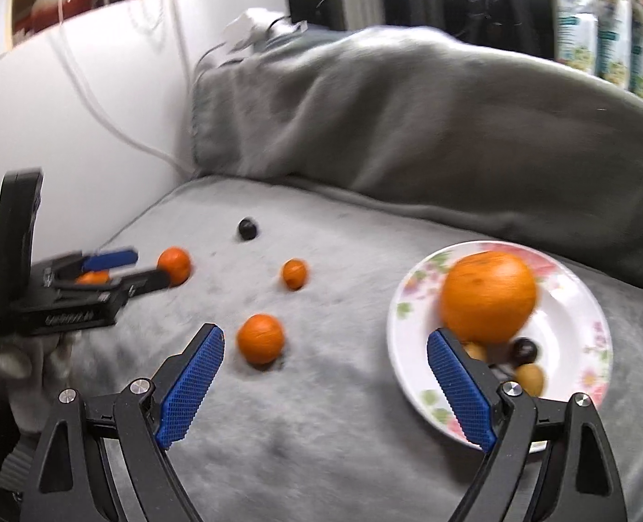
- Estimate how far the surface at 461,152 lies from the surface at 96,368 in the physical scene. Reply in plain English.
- The distance from the surface at 96,368 to the surface at 461,152 is 41.1 cm.
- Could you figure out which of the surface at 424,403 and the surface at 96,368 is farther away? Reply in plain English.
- Between the surface at 424,403 and the surface at 96,368, the more distant from the lens is the surface at 96,368.
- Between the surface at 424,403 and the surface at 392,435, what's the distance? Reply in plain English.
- The surface at 424,403 and the surface at 392,435 sit about 3.2 cm from each other.
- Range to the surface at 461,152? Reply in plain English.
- Looking through the camera, the surface at 461,152 is about 23.8 cm away.
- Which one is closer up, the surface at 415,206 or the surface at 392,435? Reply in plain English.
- The surface at 415,206 and the surface at 392,435 differ in depth, and the closer of them is the surface at 392,435.
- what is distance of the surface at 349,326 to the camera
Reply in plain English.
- The distance from the camera to the surface at 349,326 is 21.5 cm.
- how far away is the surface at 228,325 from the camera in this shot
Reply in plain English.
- The range from the camera to the surface at 228,325 is 22.9 cm.
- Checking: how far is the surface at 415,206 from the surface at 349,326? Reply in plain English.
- The Euclidean distance from the surface at 415,206 to the surface at 349,326 measures 17.6 cm.
